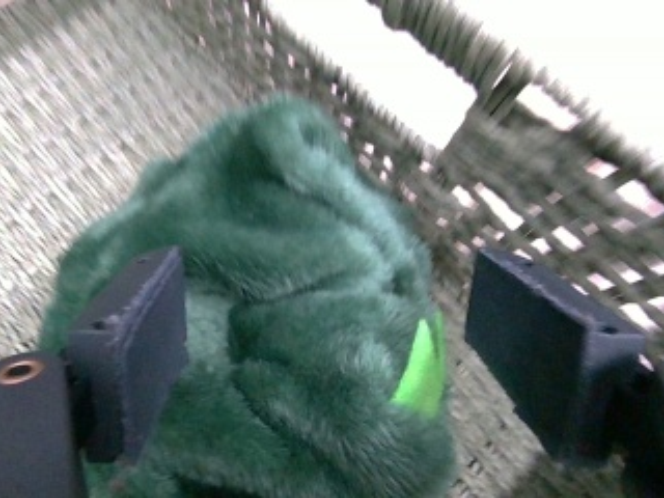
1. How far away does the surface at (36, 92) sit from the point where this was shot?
8.3 inches
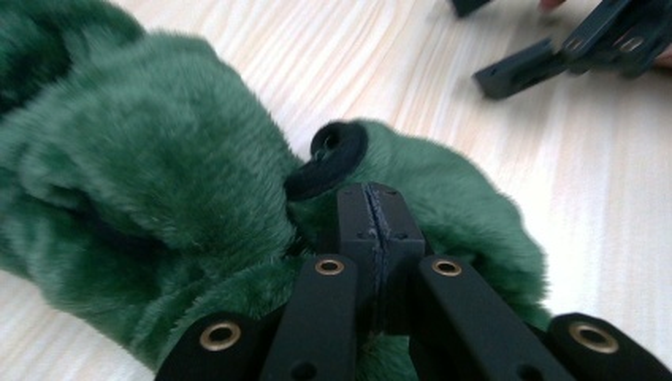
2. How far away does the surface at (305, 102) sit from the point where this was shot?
7.9 inches
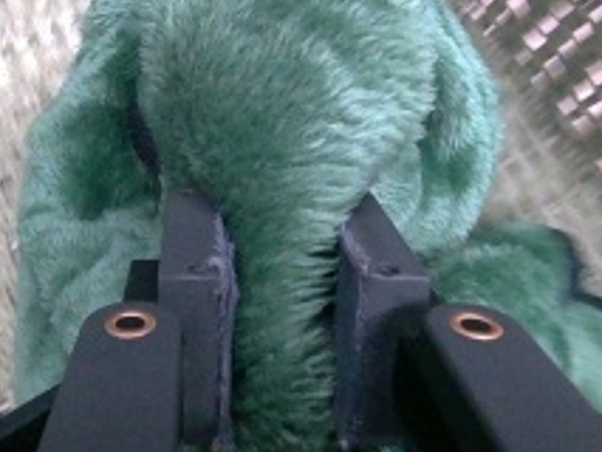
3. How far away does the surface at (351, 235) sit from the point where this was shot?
3.5 inches
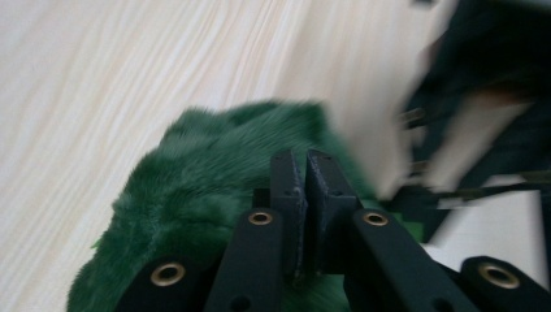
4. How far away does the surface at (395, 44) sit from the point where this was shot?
9.6 inches
